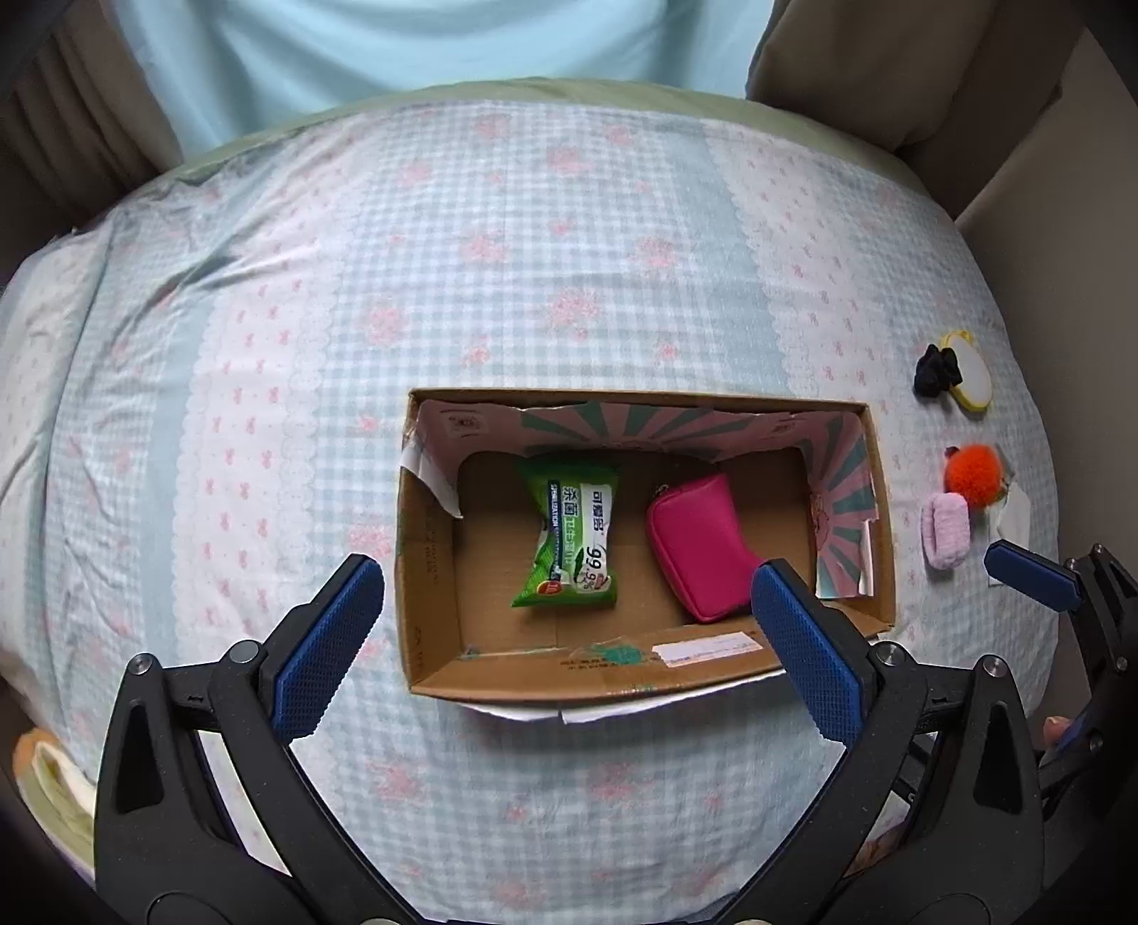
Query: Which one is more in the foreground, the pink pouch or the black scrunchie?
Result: The pink pouch
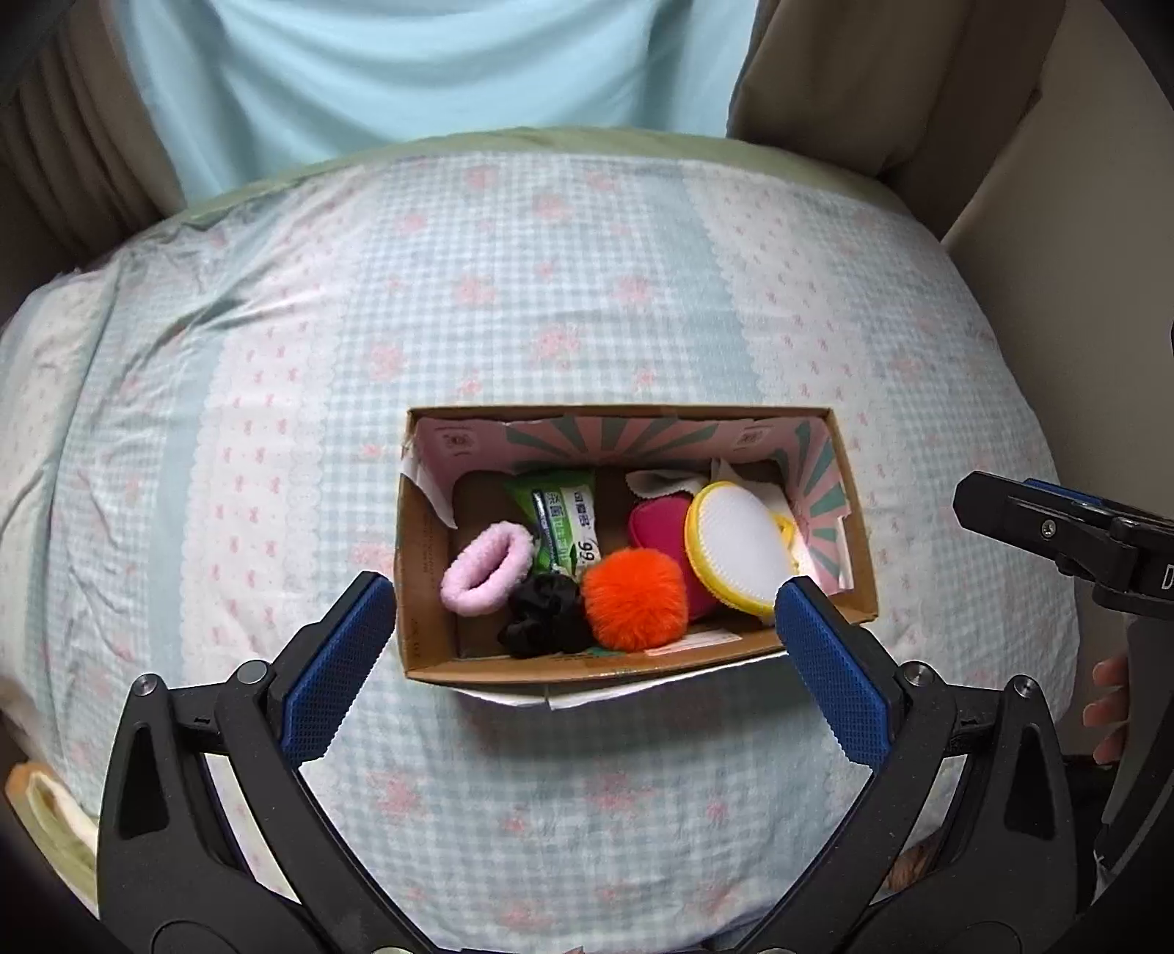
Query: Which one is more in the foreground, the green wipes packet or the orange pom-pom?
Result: The orange pom-pom
